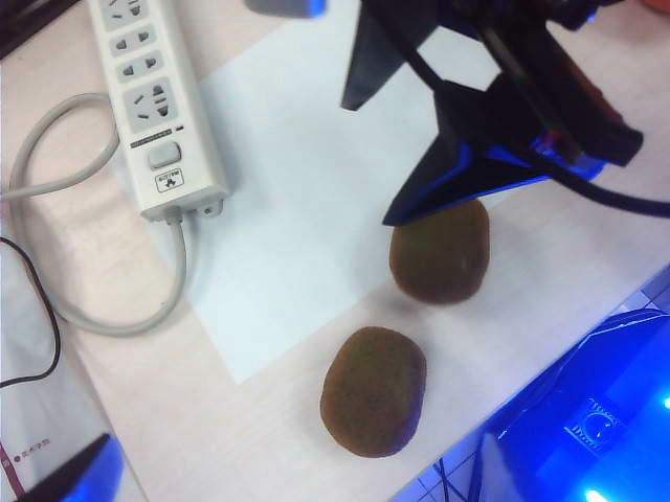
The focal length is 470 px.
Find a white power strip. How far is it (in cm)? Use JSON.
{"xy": [175, 167], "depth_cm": 31.4}
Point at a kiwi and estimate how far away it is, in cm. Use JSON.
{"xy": [375, 379], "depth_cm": 25.6}
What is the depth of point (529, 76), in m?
0.146
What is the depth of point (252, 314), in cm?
32.2
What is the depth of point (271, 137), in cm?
34.9
